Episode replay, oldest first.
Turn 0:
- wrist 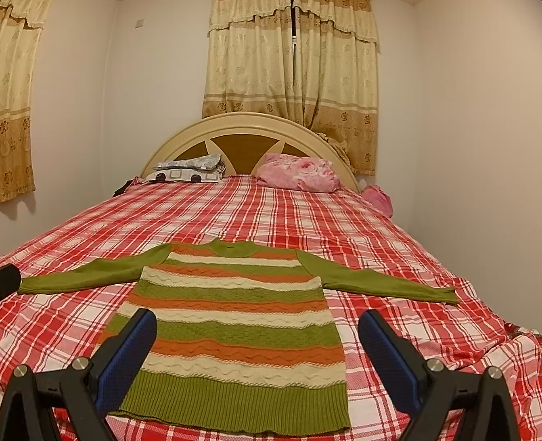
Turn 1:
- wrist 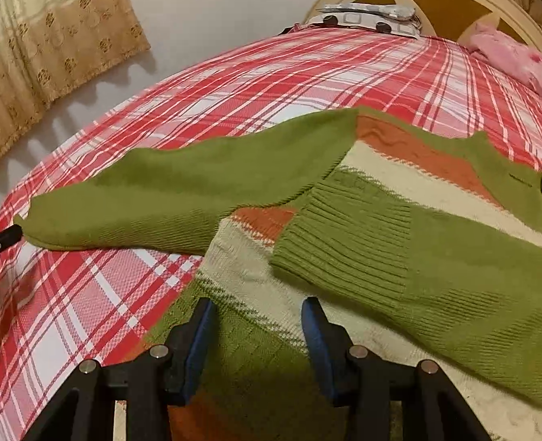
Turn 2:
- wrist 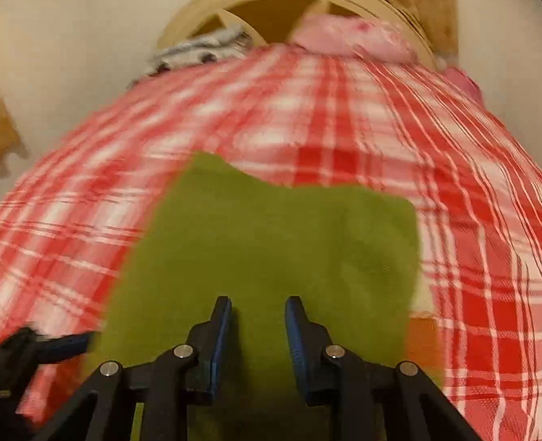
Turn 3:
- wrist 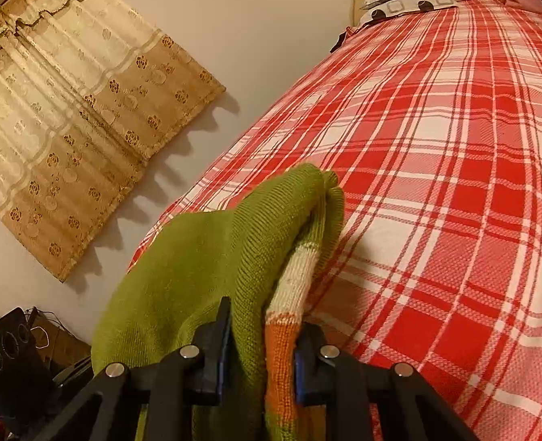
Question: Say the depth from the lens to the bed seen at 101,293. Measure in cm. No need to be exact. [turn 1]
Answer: About 14 cm from the camera.

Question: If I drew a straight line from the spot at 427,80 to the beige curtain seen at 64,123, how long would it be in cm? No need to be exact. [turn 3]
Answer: About 147 cm.

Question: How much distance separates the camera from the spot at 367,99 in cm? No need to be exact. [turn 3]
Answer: It's roughly 36 cm from the lens.

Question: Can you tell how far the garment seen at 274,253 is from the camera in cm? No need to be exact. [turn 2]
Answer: 14 cm from the camera.

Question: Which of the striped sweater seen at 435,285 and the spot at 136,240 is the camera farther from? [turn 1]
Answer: The spot at 136,240 is farther.

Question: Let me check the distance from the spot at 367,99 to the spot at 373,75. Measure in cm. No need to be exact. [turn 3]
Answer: It comes to 13 cm.

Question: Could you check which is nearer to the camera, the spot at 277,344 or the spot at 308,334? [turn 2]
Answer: The spot at 308,334 is closest.

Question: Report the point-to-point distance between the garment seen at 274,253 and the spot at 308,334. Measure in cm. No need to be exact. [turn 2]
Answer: Looks like 6 cm.

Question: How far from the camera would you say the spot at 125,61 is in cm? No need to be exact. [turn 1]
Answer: The spot at 125,61 sits about 103 cm away.

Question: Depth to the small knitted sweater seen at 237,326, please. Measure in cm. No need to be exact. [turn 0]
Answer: 38 cm from the camera.

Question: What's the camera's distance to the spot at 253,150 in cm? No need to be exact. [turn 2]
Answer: Close to 31 cm.

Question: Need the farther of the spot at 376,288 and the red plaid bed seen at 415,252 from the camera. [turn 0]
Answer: The red plaid bed seen at 415,252.

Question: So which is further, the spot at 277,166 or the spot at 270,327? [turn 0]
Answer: The spot at 277,166, by depth.

